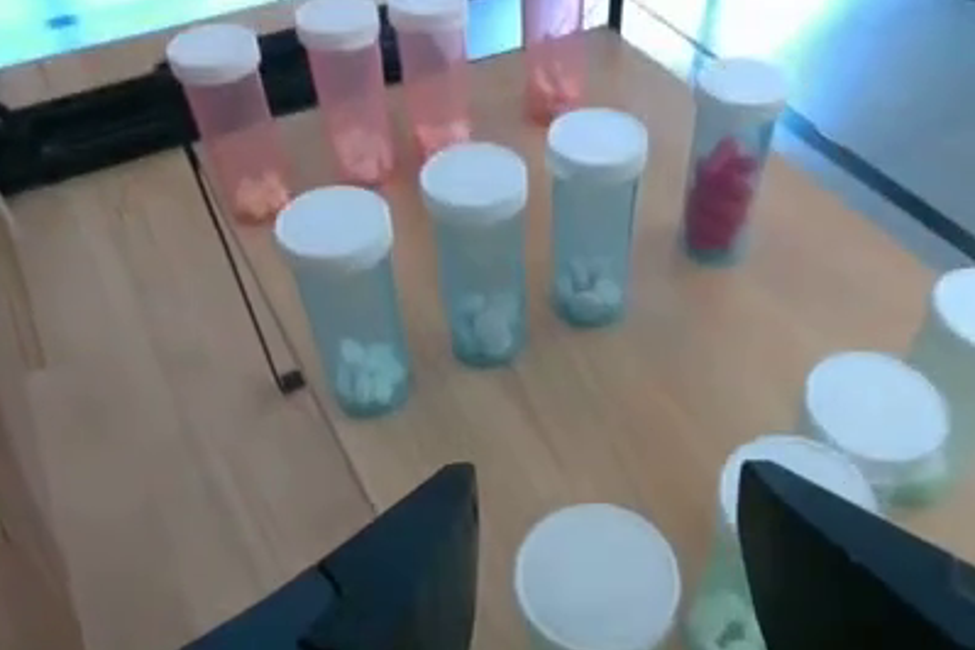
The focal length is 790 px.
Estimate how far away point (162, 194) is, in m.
0.528
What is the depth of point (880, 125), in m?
2.089
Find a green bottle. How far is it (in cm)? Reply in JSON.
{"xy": [597, 619], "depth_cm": 12.1}
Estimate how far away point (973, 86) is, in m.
2.221
